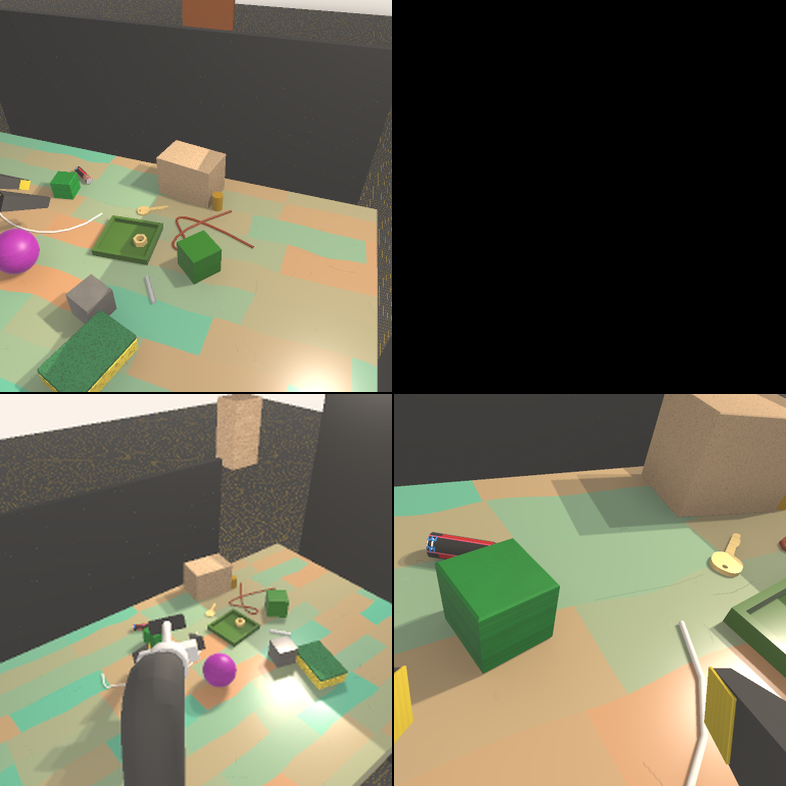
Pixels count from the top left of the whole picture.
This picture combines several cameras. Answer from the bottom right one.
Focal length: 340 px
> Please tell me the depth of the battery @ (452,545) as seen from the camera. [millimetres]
Approx. 186mm
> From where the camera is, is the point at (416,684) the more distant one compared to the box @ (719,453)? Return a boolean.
False
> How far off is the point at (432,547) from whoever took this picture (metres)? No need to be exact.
Approx. 0.19m
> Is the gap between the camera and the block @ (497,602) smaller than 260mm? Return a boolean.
True
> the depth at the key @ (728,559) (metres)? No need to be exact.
Approx. 0.24m
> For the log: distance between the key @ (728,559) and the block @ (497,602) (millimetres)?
Approx. 171mm
